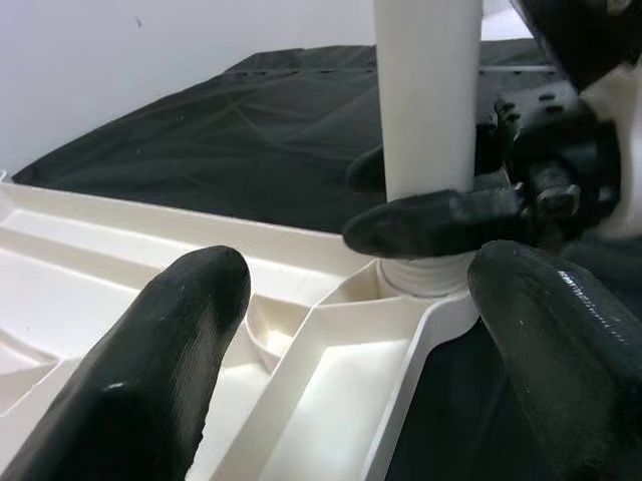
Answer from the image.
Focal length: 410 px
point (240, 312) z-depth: 9.6cm
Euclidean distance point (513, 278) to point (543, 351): 1.6cm
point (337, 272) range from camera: 25.6cm
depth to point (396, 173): 17.9cm
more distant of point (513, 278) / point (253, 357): point (253, 357)
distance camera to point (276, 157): 44.0cm
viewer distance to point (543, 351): 7.0cm
